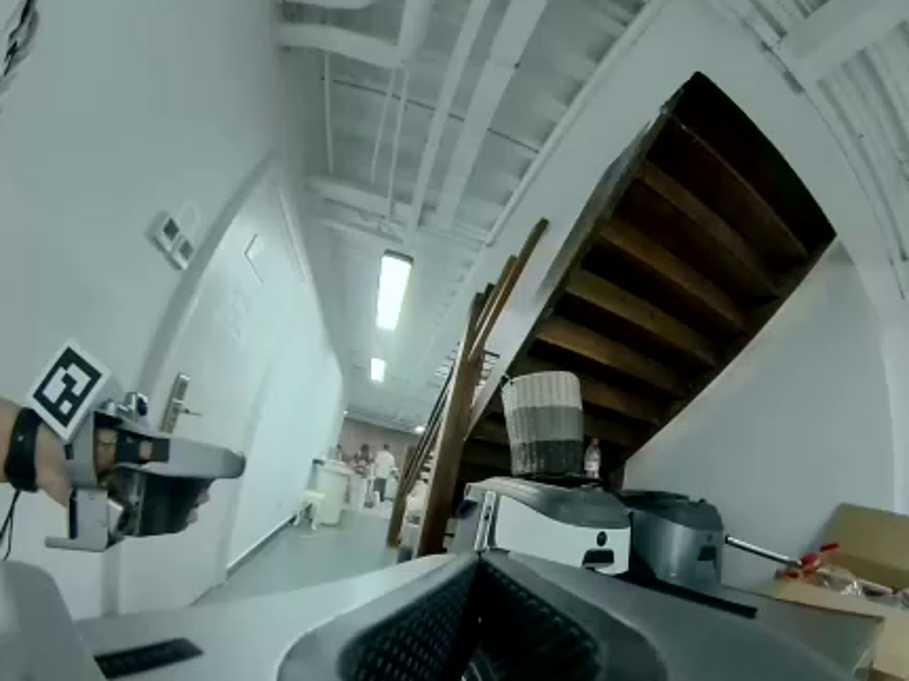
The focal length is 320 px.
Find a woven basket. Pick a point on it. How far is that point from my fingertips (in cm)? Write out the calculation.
Where the fingertips would meet: at (465, 538), depth ≈ 10.7 cm
Woven basket: at (543, 422), depth ≈ 127.7 cm
Forward = object depth - fingertip depth = 127.7 - 10.7 = 117.0 cm
Right of the fingertips ≈ 24.4 cm
Down from the fingertips ≈ 8.0 cm
Straight-line distance = √(forward² + right² + down²) = √(117.0² + 24.4² + 8.0²) = 119.8 cm
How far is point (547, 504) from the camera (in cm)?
101.9
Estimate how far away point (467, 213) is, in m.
1.821
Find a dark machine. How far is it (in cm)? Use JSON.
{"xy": [678, 530], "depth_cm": 125.5}
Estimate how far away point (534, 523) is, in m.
0.997
